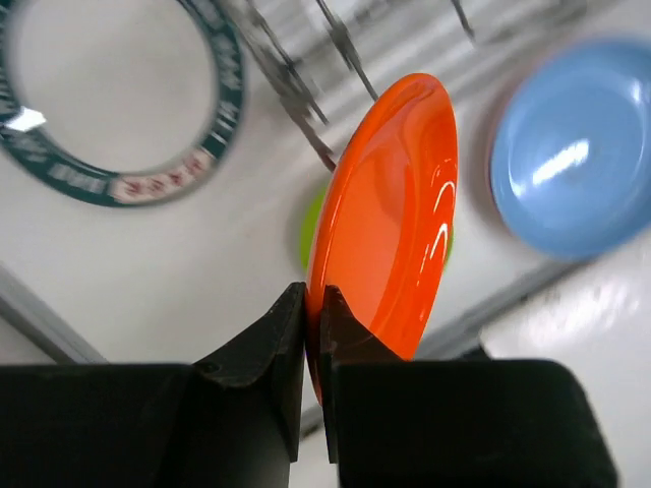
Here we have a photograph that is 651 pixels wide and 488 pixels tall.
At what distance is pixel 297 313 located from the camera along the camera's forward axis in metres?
0.111

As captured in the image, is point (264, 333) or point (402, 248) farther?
point (402, 248)

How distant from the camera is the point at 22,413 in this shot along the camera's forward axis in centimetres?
3.2

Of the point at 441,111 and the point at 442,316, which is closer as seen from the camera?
the point at 441,111

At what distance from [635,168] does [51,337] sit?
24.02 inches

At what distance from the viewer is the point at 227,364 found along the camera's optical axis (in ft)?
0.247

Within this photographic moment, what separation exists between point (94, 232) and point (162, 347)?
0.133 meters

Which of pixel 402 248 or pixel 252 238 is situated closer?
pixel 402 248

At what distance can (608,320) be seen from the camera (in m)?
0.471

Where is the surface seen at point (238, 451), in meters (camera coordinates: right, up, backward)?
(-0.012, -0.027, -0.053)

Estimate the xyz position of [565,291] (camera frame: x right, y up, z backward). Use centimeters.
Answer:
(26.9, -4.7, -44.9)

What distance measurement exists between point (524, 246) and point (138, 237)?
0.390m

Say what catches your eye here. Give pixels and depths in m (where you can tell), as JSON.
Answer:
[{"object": "light blue plate", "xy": [575, 142], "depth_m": 0.381}, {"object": "green plate", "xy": [310, 229]}, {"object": "orange plate", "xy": [392, 214], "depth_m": 0.196}]

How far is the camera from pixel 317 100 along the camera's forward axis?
1.135 ft

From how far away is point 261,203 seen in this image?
1.217 feet

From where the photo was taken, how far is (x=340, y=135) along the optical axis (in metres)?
0.359

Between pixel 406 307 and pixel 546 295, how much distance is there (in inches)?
12.31

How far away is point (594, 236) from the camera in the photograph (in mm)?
405
